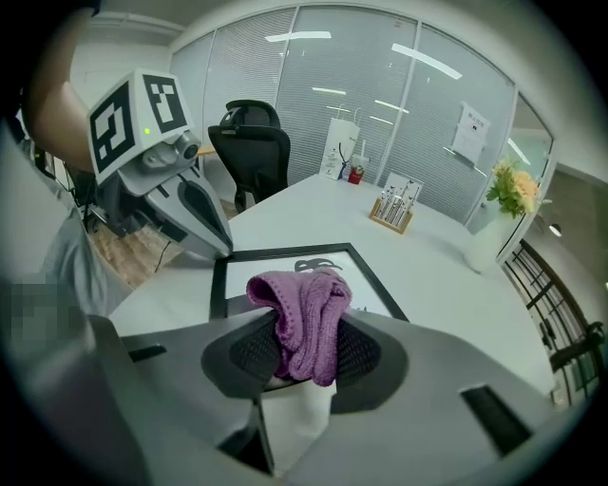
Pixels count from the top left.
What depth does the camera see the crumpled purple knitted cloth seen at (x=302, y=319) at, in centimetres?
approximately 8.3 cm

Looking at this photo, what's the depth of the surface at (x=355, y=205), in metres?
approximately 0.443 m

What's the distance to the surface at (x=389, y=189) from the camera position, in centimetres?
approximately 34.0 cm

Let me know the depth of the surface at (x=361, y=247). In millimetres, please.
approximately 261 mm

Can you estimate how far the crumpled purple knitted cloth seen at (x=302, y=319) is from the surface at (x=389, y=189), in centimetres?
approximately 38.6 cm

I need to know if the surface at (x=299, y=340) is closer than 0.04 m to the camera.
no

